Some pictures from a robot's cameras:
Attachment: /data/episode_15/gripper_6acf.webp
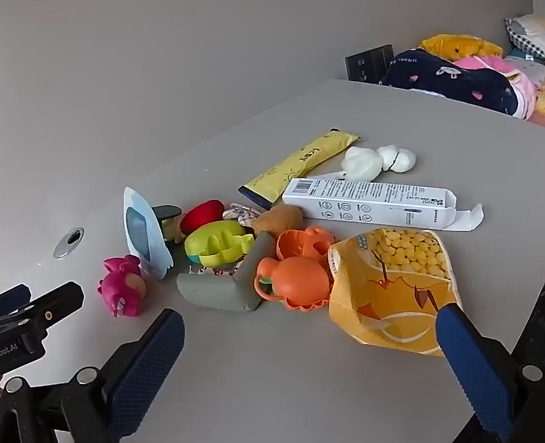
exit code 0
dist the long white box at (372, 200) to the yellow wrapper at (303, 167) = 0.101 meters
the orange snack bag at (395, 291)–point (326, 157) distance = 0.202 meters
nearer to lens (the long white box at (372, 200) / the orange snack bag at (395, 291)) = the orange snack bag
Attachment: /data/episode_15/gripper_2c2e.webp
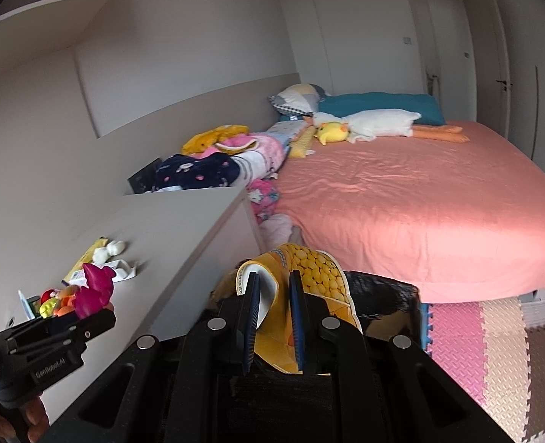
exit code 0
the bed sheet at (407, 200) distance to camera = 0.764 meters
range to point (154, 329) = 0.255 meters
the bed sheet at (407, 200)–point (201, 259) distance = 0.751 meters
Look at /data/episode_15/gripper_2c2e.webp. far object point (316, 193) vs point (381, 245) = point (316, 193)
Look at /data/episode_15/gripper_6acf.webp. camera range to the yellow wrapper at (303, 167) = 0.314 meters
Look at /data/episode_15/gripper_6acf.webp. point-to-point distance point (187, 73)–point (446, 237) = 0.424 meters
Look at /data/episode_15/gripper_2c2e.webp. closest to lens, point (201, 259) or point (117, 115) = point (201, 259)
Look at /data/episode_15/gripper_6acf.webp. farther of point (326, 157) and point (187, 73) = point (187, 73)
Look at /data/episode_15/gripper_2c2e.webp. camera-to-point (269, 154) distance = 1.012 meters
